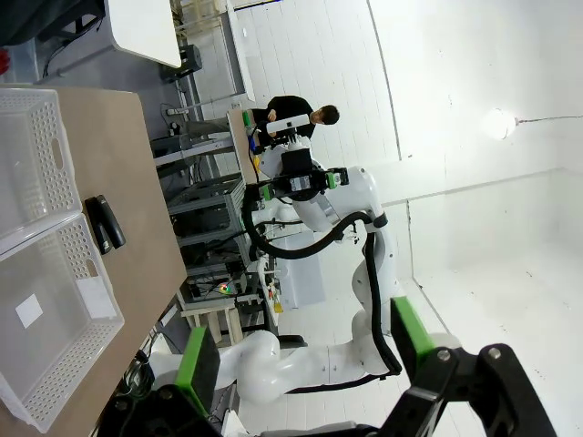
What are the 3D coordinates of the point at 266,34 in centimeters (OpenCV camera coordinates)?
(-34.1, -251.5, 388.9)

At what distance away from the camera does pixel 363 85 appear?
403.6 cm

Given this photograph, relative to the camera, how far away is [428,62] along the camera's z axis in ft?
12.521

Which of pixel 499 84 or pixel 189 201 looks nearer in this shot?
pixel 189 201

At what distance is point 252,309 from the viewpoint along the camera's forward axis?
124.57 inches

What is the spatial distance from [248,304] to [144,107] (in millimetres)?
2105

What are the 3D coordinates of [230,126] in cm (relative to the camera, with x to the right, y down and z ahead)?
(-43.7, -69.6, 226.6)

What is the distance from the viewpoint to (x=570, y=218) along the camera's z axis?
395.2cm

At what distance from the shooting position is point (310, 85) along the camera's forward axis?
410.1 centimetres

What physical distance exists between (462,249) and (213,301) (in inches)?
154.23

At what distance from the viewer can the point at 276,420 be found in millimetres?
2926

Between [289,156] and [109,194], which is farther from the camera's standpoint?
[109,194]

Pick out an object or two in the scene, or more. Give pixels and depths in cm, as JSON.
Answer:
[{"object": "black stapler", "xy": [105, 224], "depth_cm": 59.1}]

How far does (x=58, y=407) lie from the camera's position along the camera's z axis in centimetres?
30.6

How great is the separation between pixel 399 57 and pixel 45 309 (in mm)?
4530

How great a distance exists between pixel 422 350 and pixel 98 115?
79.6 cm

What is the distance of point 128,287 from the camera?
2.232 feet

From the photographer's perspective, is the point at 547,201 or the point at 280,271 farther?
the point at 547,201
